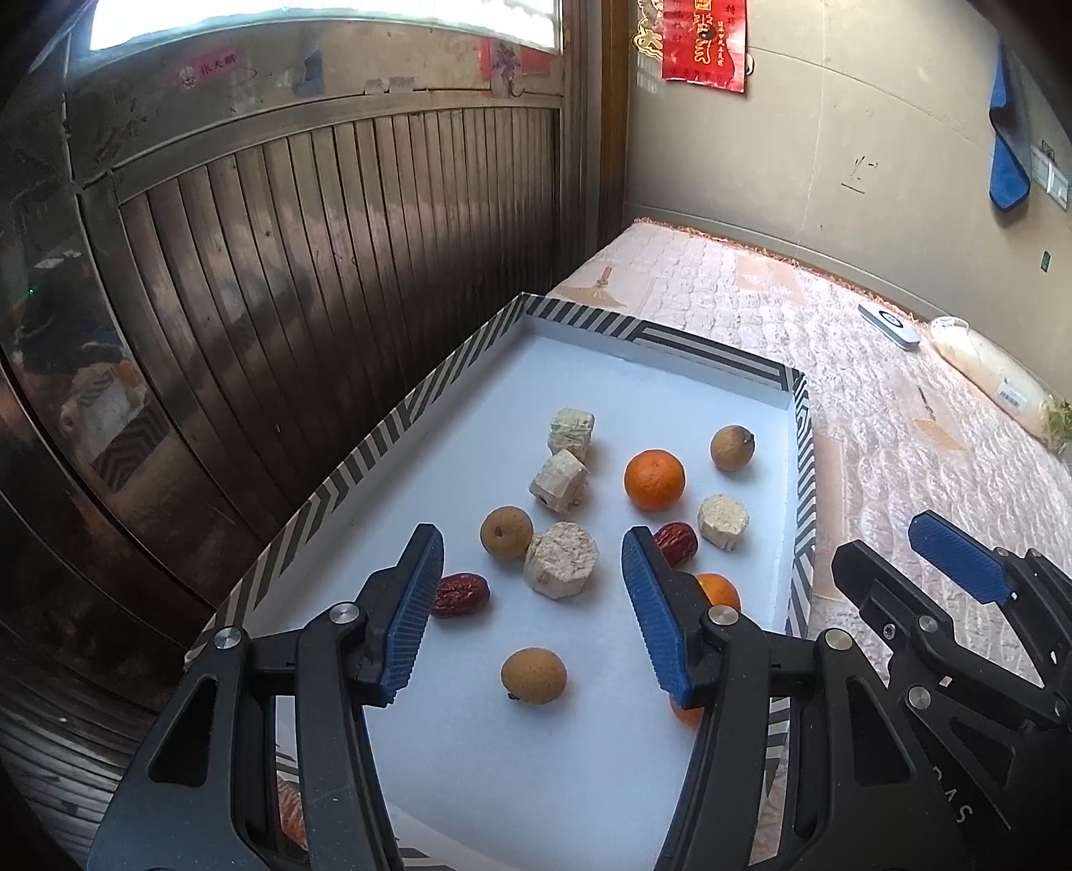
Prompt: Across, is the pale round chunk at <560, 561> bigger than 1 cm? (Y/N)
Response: Y

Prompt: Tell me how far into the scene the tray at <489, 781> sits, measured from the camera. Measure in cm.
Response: Looking through the camera, the tray at <489, 781> is about 11.8 cm away.

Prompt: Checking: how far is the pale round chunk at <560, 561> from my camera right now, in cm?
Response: The camera is separated from the pale round chunk at <560, 561> by 16.9 cm.

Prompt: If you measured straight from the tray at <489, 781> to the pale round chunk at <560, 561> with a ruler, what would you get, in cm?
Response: The segment joining the tray at <489, 781> and the pale round chunk at <560, 561> has a length of 10.0 cm.

